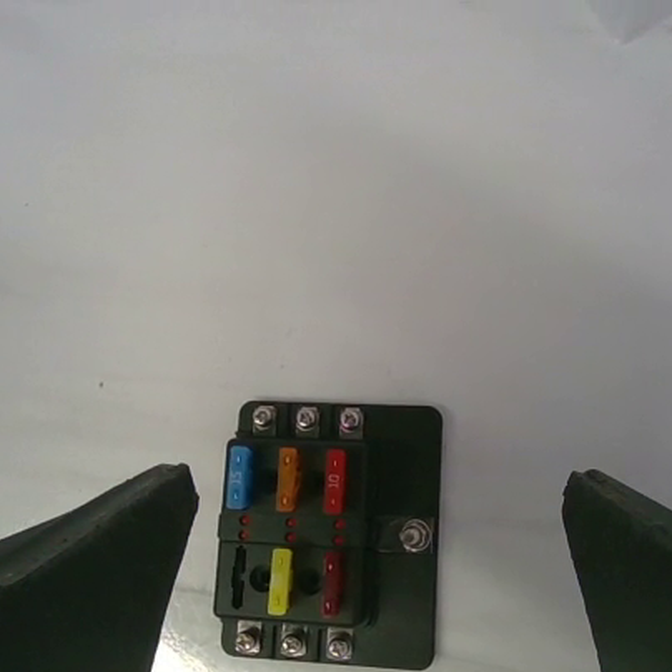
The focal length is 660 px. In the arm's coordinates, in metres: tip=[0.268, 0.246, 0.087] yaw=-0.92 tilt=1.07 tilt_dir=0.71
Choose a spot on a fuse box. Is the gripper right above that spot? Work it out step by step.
Fuse box: at (331, 486)
Going straight down, the gripper lands at: (398, 497)
Offset right in the picture ~ -0.017 m
Offset up in the picture ~ 0.002 m
Picture right, in the arm's axes = (cos(yaw), sin(yaw)) = (cos(-0.92), sin(-0.92)) = (0.606, -0.796)
Picture up, in the arm's axes = (-sin(yaw), cos(yaw)) = (0.796, 0.606)
Move = offset right * picture right + offset up * picture up = -0.017 * (0.606, -0.796) + 0.002 * (0.796, 0.606) = (-0.009, 0.015) m
Goal = tip + move = (0.268, 0.246) + (-0.009, 0.015) = (0.259, 0.261) m
Distance to move = sqrt((-0.009)**2 + 0.015**2) = 0.017 m
Lined up (within 0.02 m)? 0.017 < 0.02, so yes
